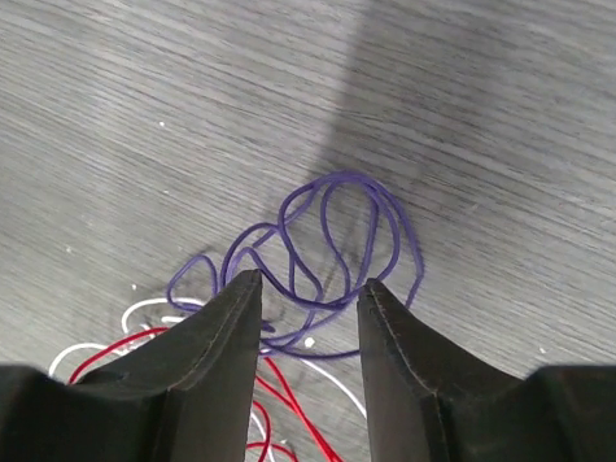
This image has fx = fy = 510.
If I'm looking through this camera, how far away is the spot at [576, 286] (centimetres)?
14.6 cm
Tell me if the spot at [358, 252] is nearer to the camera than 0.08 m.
no
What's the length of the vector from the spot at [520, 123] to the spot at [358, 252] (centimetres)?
6.4 cm
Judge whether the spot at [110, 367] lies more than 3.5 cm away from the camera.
yes
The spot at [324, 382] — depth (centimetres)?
20.1 cm
